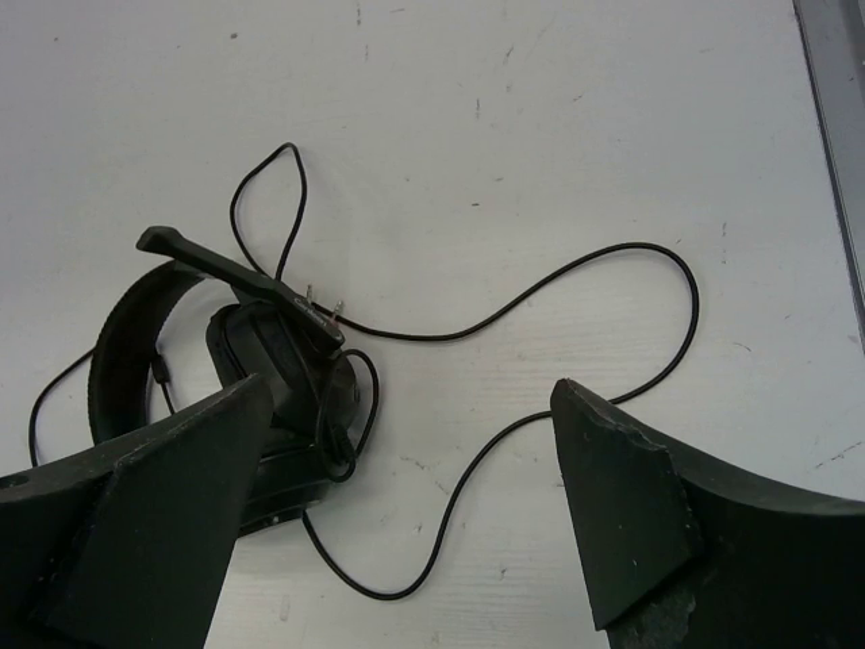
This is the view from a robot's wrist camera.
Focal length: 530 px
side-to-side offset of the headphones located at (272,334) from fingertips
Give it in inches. left: 3.0 in
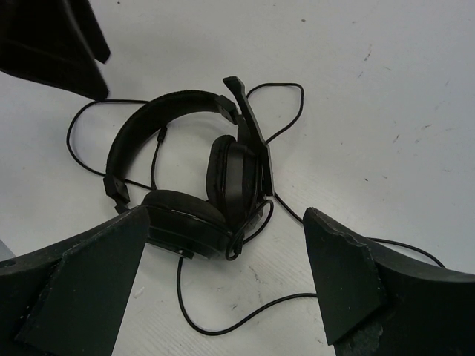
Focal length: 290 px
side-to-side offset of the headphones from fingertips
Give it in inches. left: 1.3 in
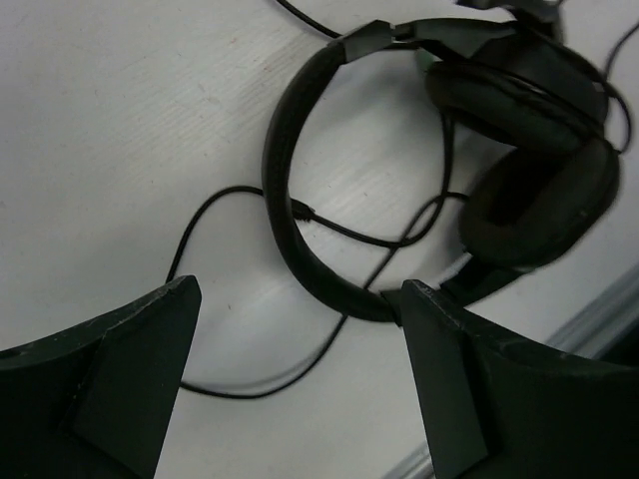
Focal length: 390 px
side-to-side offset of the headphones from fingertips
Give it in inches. right: 3.7 in
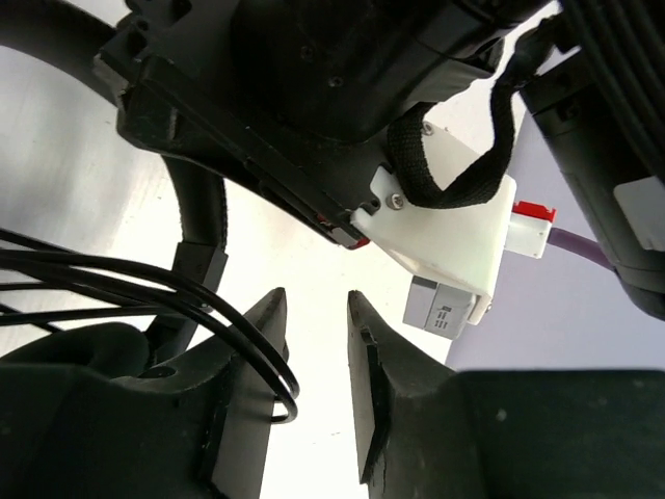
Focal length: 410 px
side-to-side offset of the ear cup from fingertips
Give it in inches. left: 3.0 in
